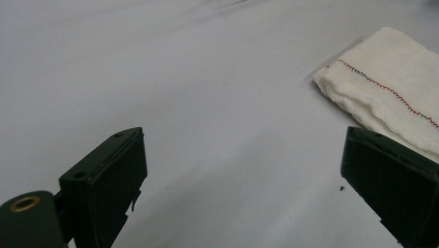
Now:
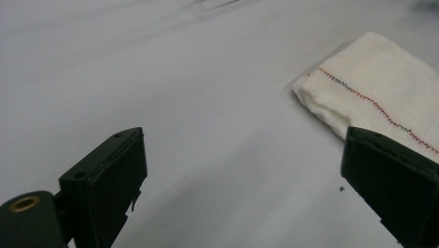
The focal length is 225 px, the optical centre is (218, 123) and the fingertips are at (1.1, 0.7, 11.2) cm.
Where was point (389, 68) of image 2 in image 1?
[406, 61]
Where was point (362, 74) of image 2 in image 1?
[381, 66]
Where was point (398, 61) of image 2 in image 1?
[414, 54]
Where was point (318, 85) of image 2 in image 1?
[338, 76]
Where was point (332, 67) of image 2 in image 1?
[352, 59]
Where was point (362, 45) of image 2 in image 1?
[379, 39]
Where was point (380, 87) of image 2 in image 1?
[399, 78]
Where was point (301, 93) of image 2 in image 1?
[323, 83]
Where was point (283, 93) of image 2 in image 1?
[303, 84]
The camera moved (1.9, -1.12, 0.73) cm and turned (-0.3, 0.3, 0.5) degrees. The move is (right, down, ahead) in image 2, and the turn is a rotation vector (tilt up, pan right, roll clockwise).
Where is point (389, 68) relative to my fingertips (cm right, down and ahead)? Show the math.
In image 1: (406, 61)
Lens distortion: small
With the camera's turn undone = (406, 61) rotated by (0.3, -0.3, -0.5) degrees = (404, 58)
Parallax in x = 404 - 389 = 15 px
Pixels from centre = 404 - 218 = 186 px
Depth = (focal length × move right - pixels from centre × move ahead) / parallax = (225 × 1.9 - 186 × 0.73) / 15 = (427.5 - 135.78) / 15 = 291.72 / 15 = 19.4 cm
Right of the camera ≈ 14.9 cm
Down from the camera ≈ -4.8 cm
From the fingertips = (right, down, depth) - fingertips = (14.9, -4.8, 19.4) - (1.1, 0.7, 11.2) = (13.8, -5.5, 8.2) cm
Between the fingers? no
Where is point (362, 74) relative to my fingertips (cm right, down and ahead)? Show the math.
In image 1: (381, 66)
Lens distortion: small
With the camera's turn undone = (381, 66) rotated by (0.3, -0.3, -0.5) degrees = (379, 64)
Parallax in x = 379 - 362 = 17 px
Pixels from centre = 379 - 218 = 161 px
Depth = (focal length × move right - pixels from centre × move ahead) / parallax = (225 × 1.9 - 161 × 0.73) / 17 = (427.5 - 117.53) / 17 = 309.97 / 17 = 18.2 cm
Right of the camera ≈ 11.8 cm
Down from the camera ≈ -4.0 cm
From the fingertips = (right, down, depth) - fingertips = (11.8, -4.0, 18.2) - (1.1, 0.7, 11.2) = (10.7, -4.7, 7.0) cm
Between the fingers? no
